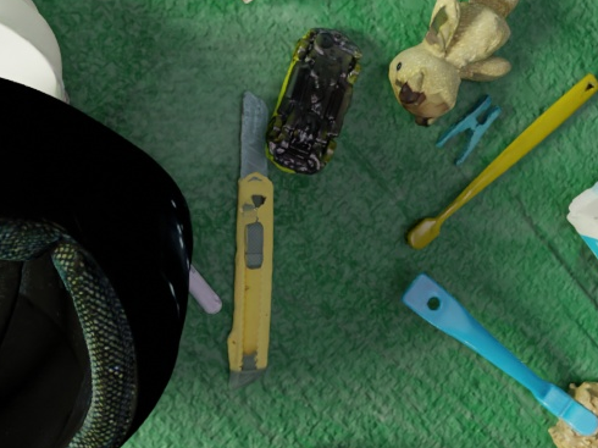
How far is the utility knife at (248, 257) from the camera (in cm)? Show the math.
Edge pixels: (263, 101), (246, 383)
True span parallel to the image plane ≈ 19.6 cm
Apparent span = sqrt((263 - 246)^2 + (383 - 101)^2) = 283 px
Focal length ≈ 1120 px
Distance = focal length * true span / apparent span = 1120 * 19.6 / 283 = 77.6 cm
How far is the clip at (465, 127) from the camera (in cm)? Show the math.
Edge pixels: (437, 146), (491, 95)
True span parallel to the image plane ≈ 5.4 cm
Apparent span = sqrt((491 - 437)^2 + (146 - 95)^2) = 74 px
Distance = focal length * true span / apparent span = 1120 * 5.4 / 74 = 81.7 cm
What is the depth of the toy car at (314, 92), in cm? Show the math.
Edge pixels: (336, 30), (288, 172)
True span parallel to the image plane ≈ 10.4 cm
Apparent span = sqrt((336 - 288)^2 + (172 - 30)^2) = 150 px
Distance = focal length * true span / apparent span = 1120 * 10.4 / 150 = 77.7 cm
